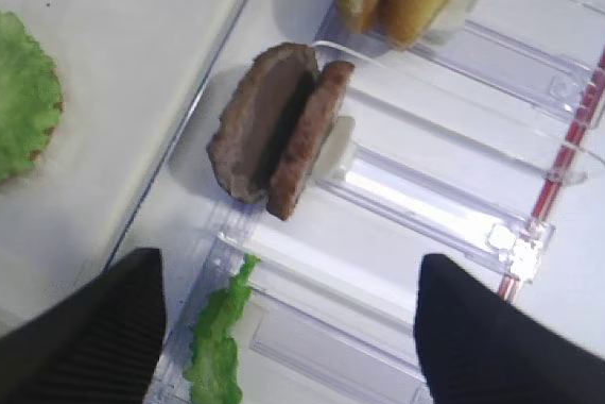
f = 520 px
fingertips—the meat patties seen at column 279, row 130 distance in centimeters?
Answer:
15.4 centimeters
